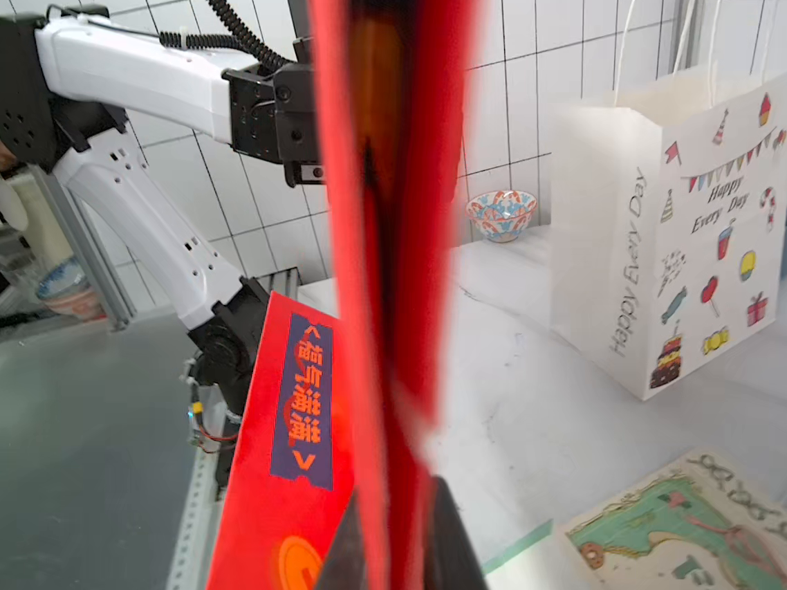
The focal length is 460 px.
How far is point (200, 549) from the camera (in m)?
0.426
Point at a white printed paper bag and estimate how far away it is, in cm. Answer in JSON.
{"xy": [684, 244], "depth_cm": 42.7}
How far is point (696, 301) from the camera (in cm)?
46.6
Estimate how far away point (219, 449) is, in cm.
50.9
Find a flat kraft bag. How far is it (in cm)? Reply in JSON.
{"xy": [742, 566], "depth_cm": 33.8}
